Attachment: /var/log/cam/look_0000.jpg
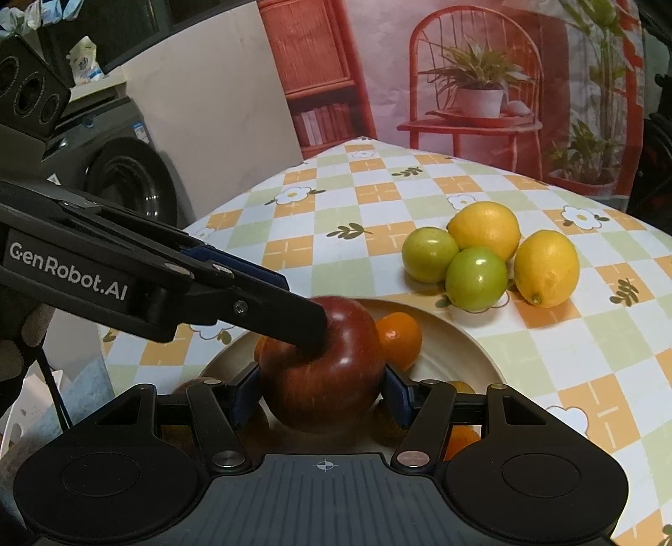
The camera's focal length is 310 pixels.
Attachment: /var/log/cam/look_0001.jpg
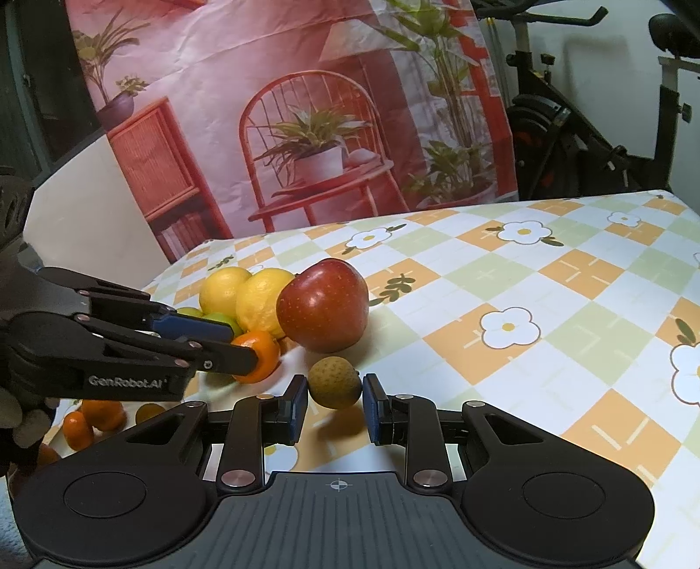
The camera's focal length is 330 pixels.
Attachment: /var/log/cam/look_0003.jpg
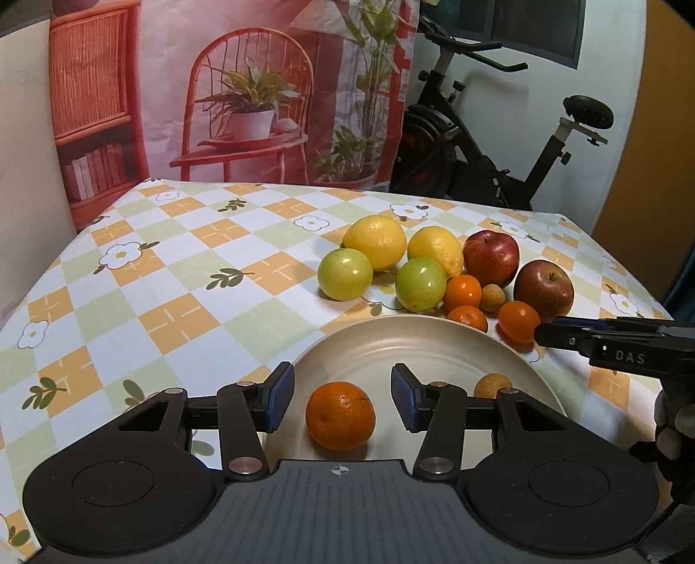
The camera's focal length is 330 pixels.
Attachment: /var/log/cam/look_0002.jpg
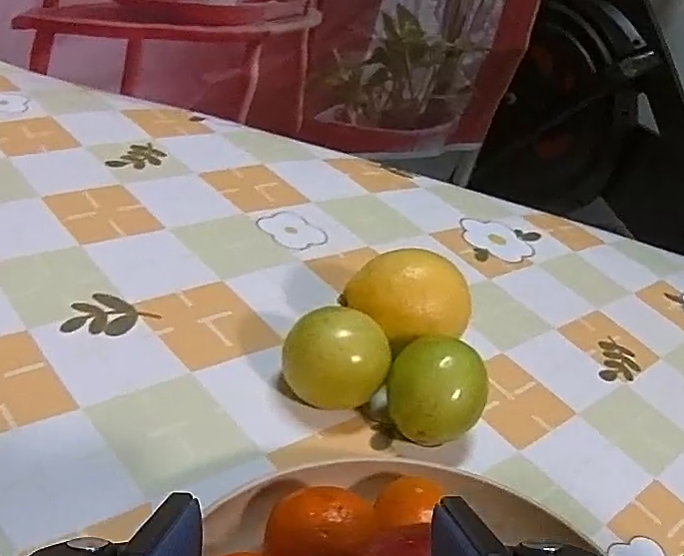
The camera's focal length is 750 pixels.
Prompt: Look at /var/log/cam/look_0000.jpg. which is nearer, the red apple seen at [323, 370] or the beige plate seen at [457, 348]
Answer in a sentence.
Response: Comparing how far the red apple seen at [323, 370] and the beige plate seen at [457, 348] are from the camera, the nearer is the red apple.

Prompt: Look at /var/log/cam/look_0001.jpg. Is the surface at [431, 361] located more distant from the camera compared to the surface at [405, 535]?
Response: Yes

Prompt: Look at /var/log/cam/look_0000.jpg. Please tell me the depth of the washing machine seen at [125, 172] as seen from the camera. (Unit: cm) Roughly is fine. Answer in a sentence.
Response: The z-distance from the camera to the washing machine seen at [125, 172] is 95 centimeters.

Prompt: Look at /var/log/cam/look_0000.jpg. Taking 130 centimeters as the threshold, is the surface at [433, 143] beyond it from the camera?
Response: No

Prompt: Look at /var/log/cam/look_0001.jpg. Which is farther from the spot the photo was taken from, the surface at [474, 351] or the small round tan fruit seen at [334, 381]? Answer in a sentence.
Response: Of the surface at [474, 351] and the small round tan fruit seen at [334, 381], the one farther from the camera is the surface at [474, 351].

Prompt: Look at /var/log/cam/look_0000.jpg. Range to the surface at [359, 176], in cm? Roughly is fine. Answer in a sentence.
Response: Measured from the camera, the surface at [359, 176] is 44 centimeters away.

